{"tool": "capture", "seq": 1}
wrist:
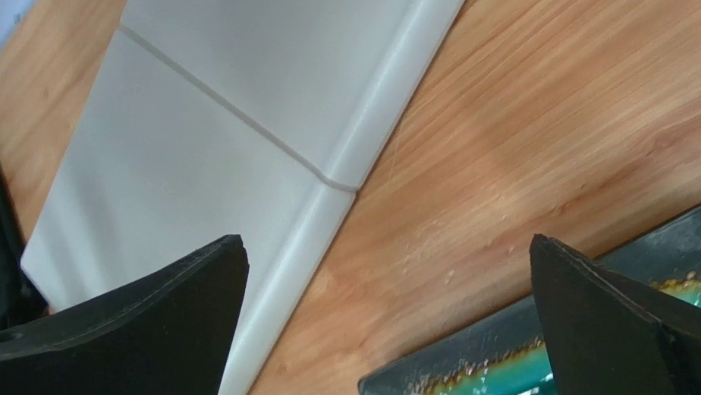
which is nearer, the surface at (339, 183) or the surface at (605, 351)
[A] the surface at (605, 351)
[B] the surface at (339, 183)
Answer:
A
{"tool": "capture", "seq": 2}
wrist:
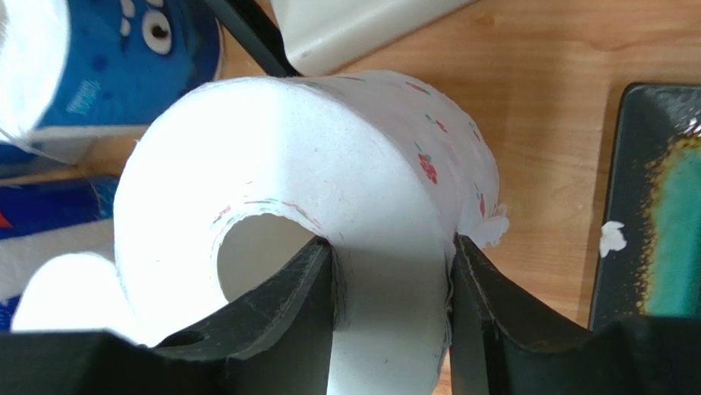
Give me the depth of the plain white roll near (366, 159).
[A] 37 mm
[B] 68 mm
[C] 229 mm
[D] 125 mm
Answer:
D
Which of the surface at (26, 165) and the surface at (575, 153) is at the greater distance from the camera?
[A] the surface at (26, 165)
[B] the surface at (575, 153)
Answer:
A
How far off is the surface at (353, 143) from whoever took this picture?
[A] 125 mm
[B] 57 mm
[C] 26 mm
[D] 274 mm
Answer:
A
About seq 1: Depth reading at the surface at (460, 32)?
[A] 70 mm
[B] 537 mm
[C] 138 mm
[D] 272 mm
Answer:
D
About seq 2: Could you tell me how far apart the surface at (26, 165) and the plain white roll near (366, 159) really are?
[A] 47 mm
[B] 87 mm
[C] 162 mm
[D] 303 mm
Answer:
D
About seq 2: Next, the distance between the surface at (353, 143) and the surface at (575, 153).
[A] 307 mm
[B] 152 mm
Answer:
B
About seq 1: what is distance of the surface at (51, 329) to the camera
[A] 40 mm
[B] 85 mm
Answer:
B
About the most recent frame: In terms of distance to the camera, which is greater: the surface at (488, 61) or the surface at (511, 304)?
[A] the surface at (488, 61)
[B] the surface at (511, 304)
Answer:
A
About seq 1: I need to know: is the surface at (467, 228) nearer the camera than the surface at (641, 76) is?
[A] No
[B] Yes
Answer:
A
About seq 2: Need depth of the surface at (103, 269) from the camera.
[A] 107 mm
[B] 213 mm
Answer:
B
